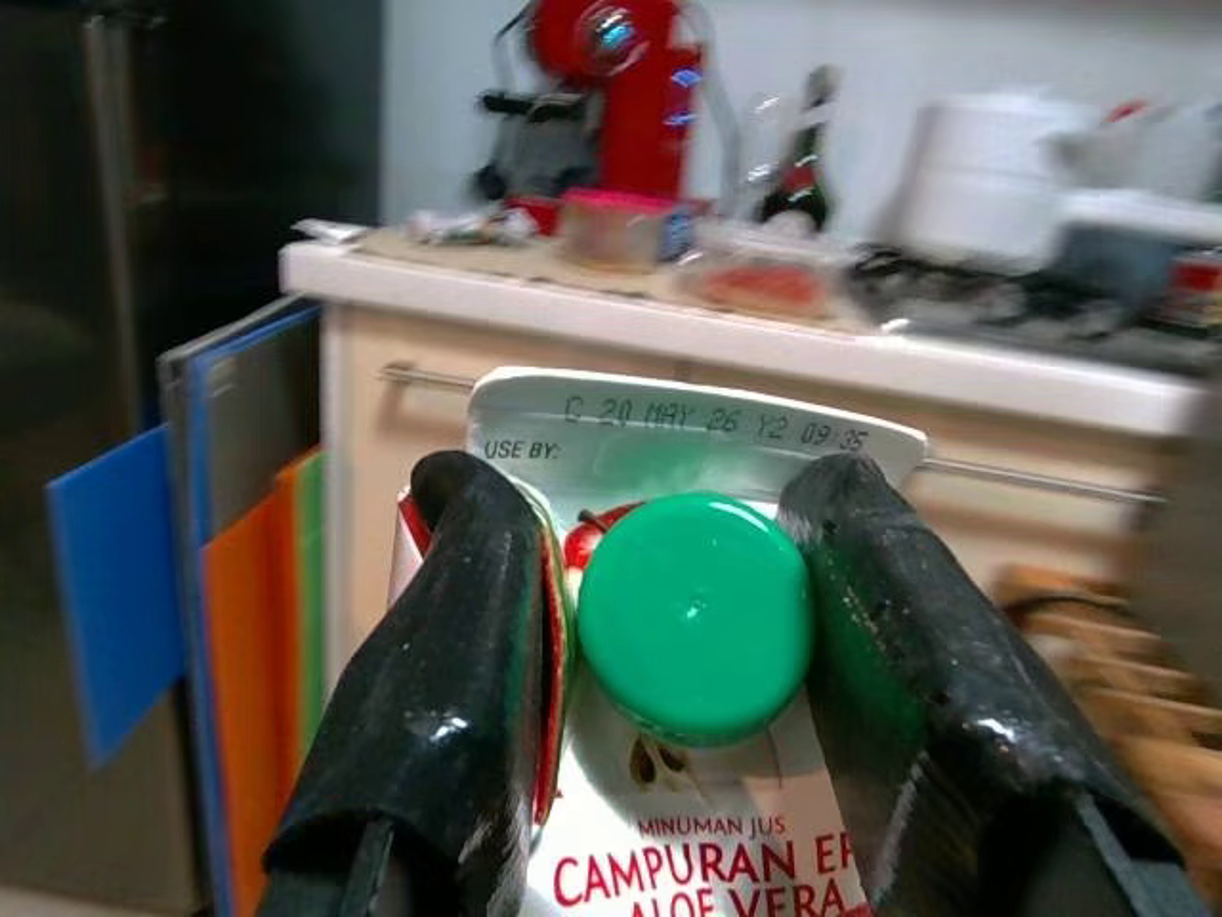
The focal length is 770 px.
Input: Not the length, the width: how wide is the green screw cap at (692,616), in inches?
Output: 1.0 inches wide.
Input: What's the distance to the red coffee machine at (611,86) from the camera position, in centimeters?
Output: About 85.9 centimeters.
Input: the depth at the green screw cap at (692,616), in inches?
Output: About 3.3 inches from the camera.
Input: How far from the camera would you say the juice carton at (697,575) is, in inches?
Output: It's about 3.4 inches away.
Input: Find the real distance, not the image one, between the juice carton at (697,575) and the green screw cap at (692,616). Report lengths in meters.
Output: 0.004 meters
